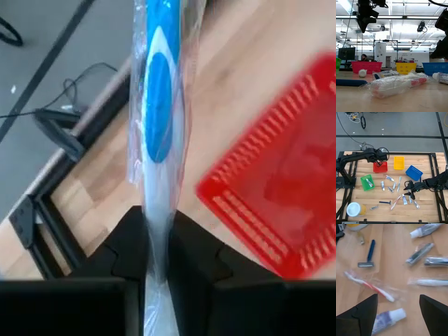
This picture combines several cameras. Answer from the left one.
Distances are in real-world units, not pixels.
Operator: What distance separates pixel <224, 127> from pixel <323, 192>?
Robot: approximately 110 mm
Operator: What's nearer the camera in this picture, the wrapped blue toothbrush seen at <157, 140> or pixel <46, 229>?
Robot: the wrapped blue toothbrush seen at <157, 140>
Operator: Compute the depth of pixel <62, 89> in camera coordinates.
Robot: approximately 1534 mm
